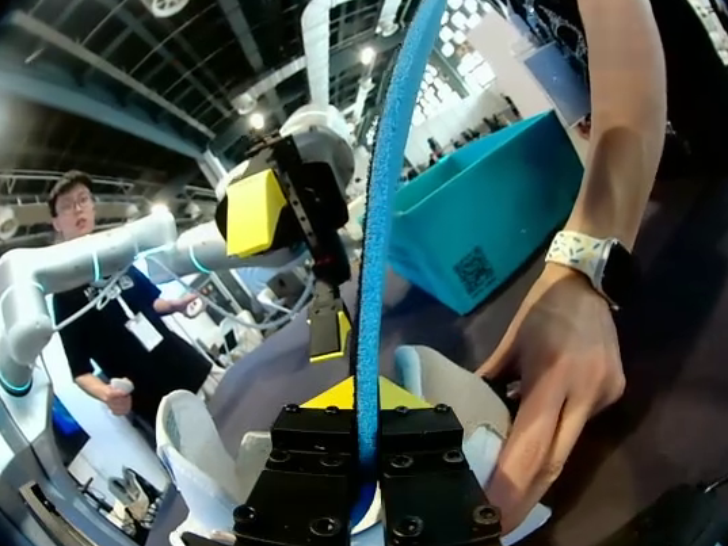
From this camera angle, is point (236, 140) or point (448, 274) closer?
point (448, 274)

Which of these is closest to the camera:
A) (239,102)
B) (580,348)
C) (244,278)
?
(580,348)

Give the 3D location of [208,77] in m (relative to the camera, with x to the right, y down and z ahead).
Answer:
(-3.337, -4.145, 4.342)

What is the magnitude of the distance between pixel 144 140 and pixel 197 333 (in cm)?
434.5

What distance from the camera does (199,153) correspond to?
581.5cm

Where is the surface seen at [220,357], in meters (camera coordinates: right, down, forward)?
(-1.828, 1.064, 3.194)

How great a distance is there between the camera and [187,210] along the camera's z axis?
6.880m

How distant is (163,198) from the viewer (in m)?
6.026

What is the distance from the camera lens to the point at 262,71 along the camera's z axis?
5.050m

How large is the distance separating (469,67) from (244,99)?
552.7cm

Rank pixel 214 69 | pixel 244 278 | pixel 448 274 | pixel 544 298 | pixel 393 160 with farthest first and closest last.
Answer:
pixel 214 69
pixel 244 278
pixel 448 274
pixel 544 298
pixel 393 160

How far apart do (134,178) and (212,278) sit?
3668mm

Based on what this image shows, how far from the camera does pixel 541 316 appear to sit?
0.143 metres

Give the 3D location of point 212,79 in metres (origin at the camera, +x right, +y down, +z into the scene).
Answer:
(-3.286, -4.163, 4.446)

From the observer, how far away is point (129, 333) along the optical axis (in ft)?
2.353

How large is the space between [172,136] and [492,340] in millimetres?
7091

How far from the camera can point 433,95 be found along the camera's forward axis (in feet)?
21.788

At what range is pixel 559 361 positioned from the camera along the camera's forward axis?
0.398 ft

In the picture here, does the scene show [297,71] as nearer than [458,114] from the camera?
Yes

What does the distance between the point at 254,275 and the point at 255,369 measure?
2.639 metres

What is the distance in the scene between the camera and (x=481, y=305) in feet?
1.037

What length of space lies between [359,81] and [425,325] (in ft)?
29.785

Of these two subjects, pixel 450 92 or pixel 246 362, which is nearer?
pixel 246 362
